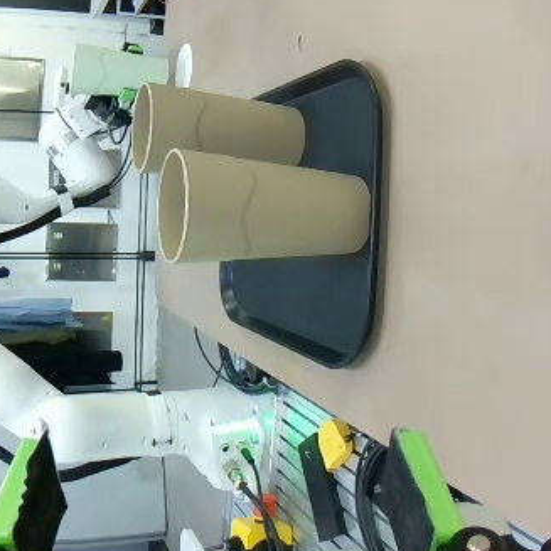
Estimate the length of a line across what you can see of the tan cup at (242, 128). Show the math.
Actual size ≈ 17.1 cm
Opposite edges: (132, 128), (304, 128)
Apparent size = 304 - 132 = 172 px
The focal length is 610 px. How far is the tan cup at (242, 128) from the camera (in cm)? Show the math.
Distance from the camera = focal length · actual size / apparent size = 610 · 17.1 / 172 = 60.6 cm
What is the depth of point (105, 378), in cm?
421.6
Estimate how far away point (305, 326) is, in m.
0.584
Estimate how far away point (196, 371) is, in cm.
370.3
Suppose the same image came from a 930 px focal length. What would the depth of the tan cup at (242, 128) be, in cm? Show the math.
Distance from the camera = focal length · actual size / apparent size = 930 · 17.1 / 172 = 92.5 cm
